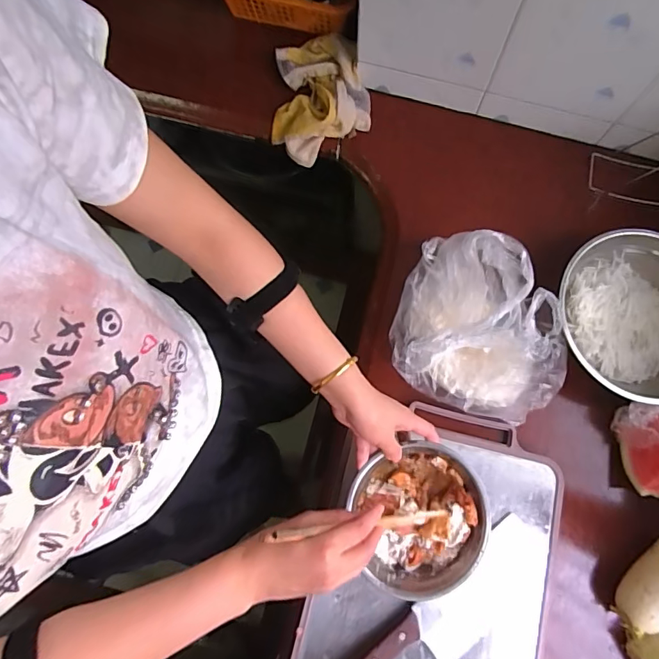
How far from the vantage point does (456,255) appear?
23.10 inches

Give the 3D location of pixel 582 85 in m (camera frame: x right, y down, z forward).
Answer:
(0.355, -0.341, 0.583)

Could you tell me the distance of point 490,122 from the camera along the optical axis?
0.689 meters

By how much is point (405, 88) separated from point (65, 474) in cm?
66.6

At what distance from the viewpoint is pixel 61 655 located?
37.8cm

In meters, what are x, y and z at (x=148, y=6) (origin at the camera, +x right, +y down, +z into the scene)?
(-0.341, -0.622, 0.875)

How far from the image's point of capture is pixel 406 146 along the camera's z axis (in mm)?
686

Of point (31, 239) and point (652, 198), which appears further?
point (652, 198)

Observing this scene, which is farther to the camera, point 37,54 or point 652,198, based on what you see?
point 652,198

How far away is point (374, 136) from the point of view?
0.694m

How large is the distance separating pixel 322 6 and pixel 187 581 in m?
0.735

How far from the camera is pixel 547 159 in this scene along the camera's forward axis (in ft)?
2.221

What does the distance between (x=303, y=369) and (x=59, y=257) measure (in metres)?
0.267

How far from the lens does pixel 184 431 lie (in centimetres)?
43.1

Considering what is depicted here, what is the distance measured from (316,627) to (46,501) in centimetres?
41.9

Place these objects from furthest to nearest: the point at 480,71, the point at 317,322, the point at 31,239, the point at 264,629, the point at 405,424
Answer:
the point at 264,629
the point at 480,71
the point at 405,424
the point at 317,322
the point at 31,239

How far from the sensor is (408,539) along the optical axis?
547 millimetres

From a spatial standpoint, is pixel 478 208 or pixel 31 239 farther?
pixel 478 208

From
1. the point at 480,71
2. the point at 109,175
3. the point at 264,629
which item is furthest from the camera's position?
the point at 264,629

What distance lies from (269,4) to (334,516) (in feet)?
2.344

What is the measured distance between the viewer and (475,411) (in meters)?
0.593

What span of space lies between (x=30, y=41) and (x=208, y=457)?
0.367m

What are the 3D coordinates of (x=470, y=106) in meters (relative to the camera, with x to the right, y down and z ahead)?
(0.225, -0.353, 0.679)
